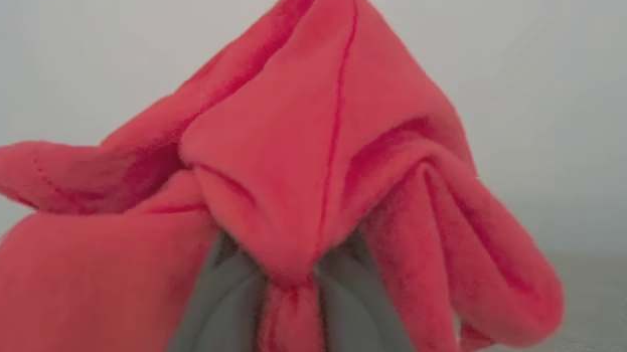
The range from the camera to the spot at pixel (552, 214) is 25.1 in.
The range from the camera to the spot at pixel (609, 305) is 18.1 in.
The range from the camera to the spot at pixel (567, 133) is 21.9 in.
The range from the camera to the spot at pixel (568, 344) is 17.1 in.
The range from the camera to the spot at pixel (577, 201) is 24.4 in.
The range from the camera to the spot at pixel (49, 83) is 19.8 in.
